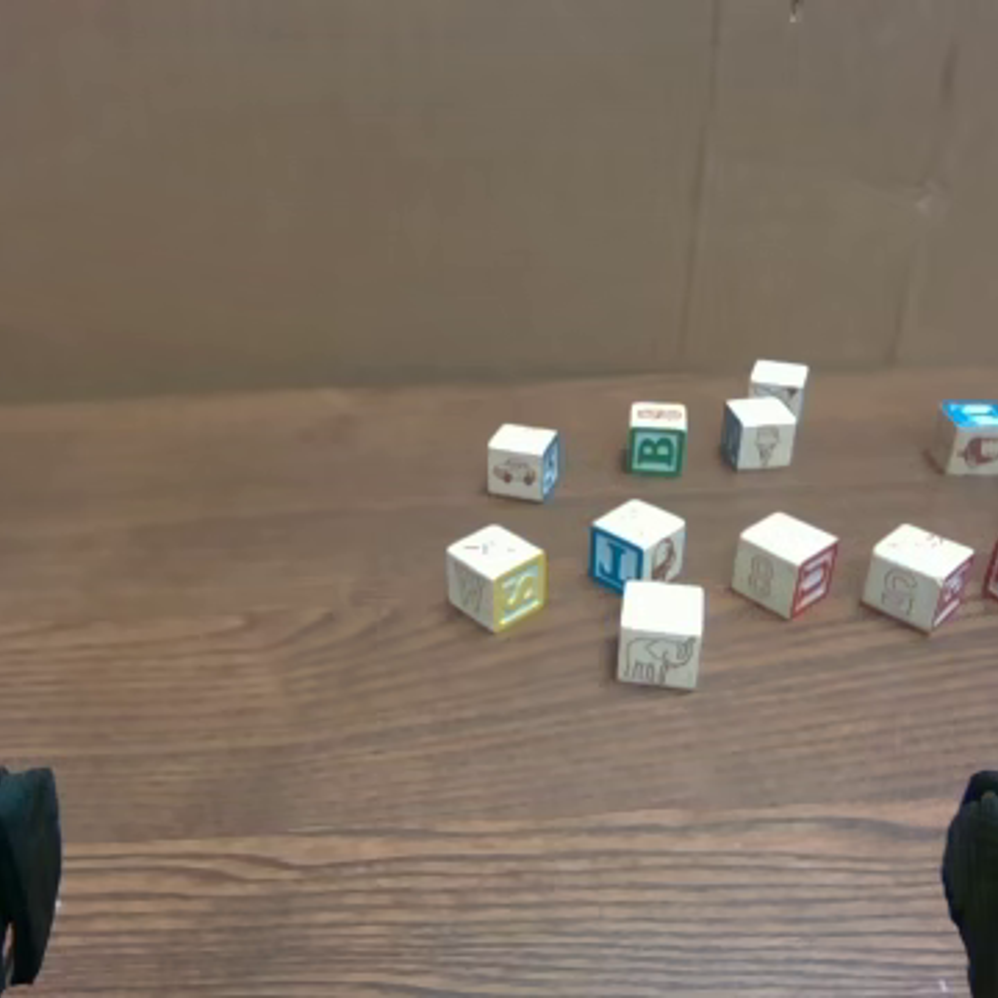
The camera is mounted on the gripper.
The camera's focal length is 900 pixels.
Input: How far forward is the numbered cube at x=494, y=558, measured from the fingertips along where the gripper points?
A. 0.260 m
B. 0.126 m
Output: A
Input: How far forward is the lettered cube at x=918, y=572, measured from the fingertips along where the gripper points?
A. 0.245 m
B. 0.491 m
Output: A
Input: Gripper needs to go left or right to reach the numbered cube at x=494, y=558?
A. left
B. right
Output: B
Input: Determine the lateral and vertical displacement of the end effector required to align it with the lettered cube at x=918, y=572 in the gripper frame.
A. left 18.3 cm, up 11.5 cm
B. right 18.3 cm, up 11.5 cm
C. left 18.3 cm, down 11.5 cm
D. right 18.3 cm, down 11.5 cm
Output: D
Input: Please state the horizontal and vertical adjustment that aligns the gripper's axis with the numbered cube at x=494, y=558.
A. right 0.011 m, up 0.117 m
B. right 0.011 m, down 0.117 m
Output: B
